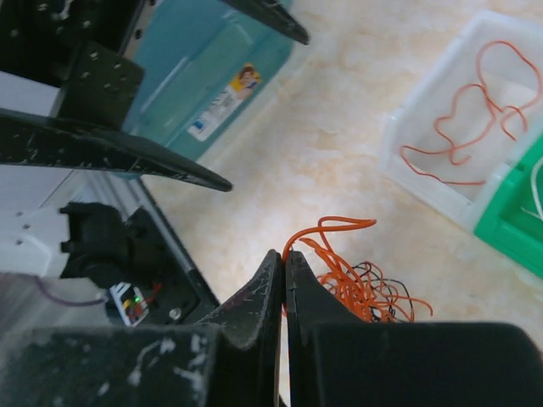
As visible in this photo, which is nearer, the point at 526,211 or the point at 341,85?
the point at 526,211

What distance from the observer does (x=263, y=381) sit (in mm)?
51

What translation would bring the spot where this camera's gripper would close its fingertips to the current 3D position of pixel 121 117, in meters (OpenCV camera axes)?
(-0.092, -0.071, 0.068)

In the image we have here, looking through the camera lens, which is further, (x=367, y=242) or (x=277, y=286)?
(x=367, y=242)

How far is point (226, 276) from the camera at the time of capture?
1.583ft

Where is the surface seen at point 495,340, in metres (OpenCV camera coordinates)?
(0.020, 0.012, 0.031)

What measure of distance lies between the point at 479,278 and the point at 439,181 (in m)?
0.10

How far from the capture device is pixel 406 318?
1.179 ft

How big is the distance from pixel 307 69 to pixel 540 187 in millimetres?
341

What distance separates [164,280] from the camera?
516 millimetres

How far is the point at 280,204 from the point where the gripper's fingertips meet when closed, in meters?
0.33

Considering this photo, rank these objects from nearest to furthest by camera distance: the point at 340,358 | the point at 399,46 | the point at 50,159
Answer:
the point at 340,358 → the point at 50,159 → the point at 399,46

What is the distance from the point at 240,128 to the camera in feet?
1.82

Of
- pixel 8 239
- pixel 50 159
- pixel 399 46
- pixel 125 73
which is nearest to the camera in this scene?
pixel 50 159

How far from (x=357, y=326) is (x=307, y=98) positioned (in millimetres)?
508

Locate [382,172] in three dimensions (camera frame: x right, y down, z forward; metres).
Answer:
(0.130, -0.036, 0.423)

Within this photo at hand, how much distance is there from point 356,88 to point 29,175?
0.60 meters

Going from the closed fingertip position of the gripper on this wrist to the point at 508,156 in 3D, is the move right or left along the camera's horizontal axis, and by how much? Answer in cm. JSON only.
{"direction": "right", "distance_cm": 19.1}

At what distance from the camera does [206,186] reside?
0.659 feet

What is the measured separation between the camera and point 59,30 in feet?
0.57

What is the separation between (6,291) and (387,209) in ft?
2.25

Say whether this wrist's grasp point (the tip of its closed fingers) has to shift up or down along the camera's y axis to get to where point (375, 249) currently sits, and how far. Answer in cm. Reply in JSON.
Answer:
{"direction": "down", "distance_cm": 3.0}

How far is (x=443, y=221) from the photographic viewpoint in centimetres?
37.3

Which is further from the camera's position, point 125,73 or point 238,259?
point 238,259

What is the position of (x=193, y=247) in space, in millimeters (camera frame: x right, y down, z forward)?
(-108, 62, 525)

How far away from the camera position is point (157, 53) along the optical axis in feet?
2.10

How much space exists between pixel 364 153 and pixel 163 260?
0.31 m
